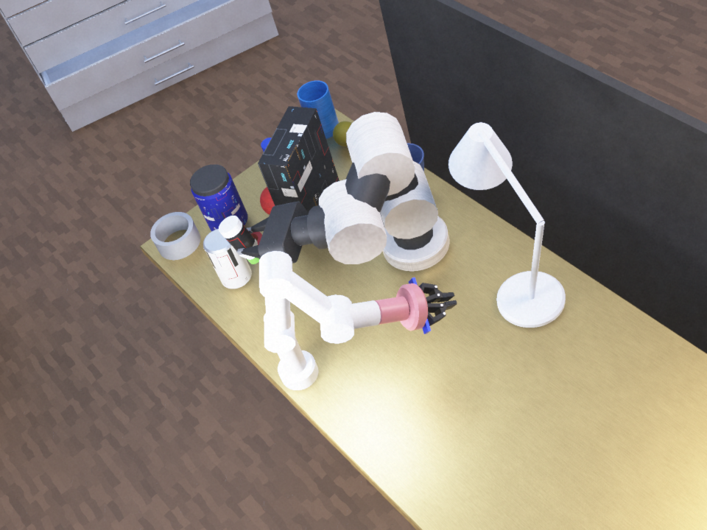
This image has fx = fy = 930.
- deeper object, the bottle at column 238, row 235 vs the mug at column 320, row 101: The mug
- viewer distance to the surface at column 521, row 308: 1.7 m
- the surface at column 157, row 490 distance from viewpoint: 2.5 m
